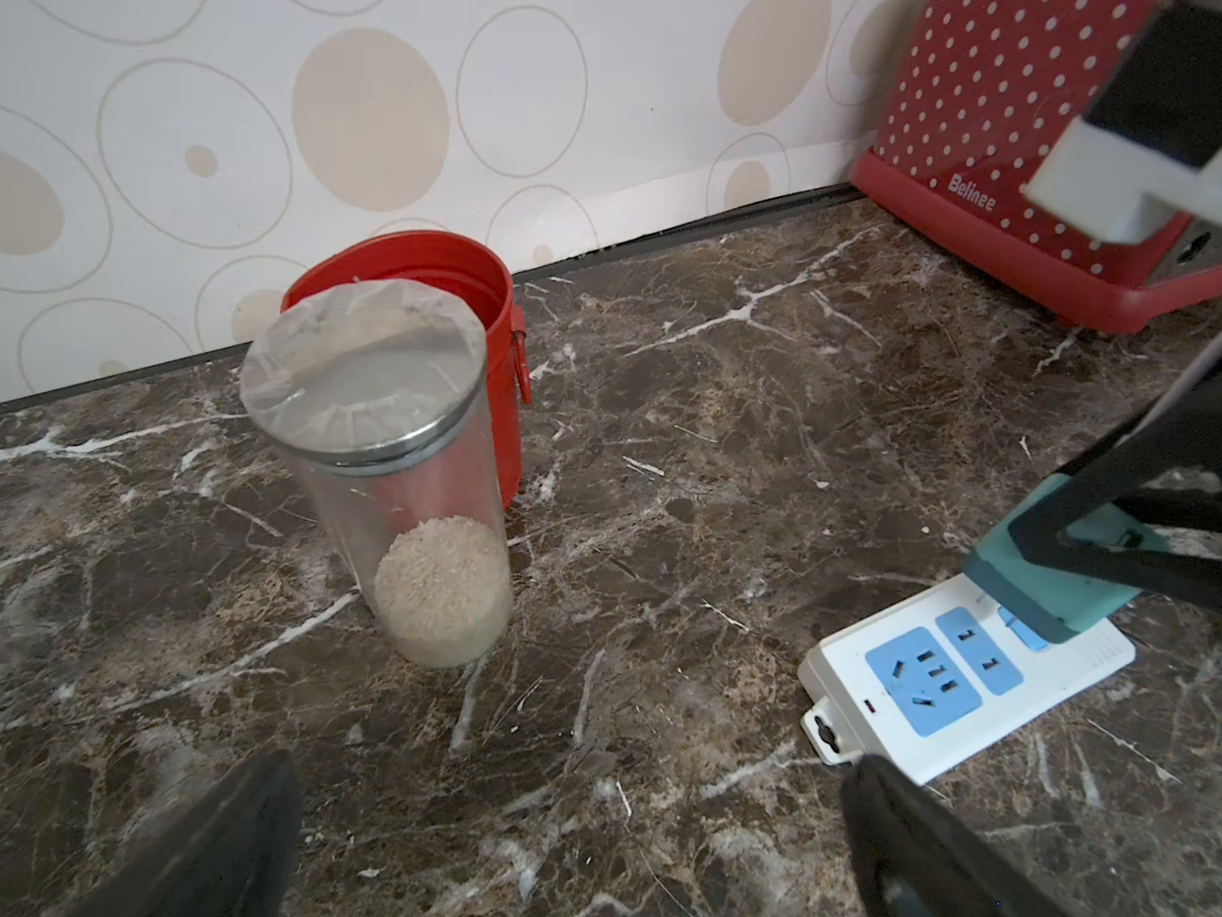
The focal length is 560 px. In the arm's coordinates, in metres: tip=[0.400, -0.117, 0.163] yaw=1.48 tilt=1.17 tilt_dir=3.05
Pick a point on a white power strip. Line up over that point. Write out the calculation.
White power strip: at (963, 711)
Spot straight below the gripper: (564, 885)
Gap right in the picture ≈ 0.159 m
Gap up in the picture ≈ 0.051 m
Picture right, in the arm's axes = (cos(yaw), sin(yaw)) = (cos(1.48), sin(1.48)) = (0.091, 0.996)
Picture up, in the arm's axes = (-sin(yaw), cos(yaw)) = (-0.996, 0.091)
Move = gap right × picture right + gap up × picture up = 0.159 × (0.091, 0.996) + 0.051 × (-0.996, 0.091) = (-0.036, 0.163) m
Goal = tip + move = (0.400, -0.117) + (-0.036, 0.163) = (0.364, 0.046) m
Length of the move = √((-0.036)² + 0.163²) = 0.167 m
Lined up before the move (within 0.02 m)? 0.167 ≥ 0.02, so no
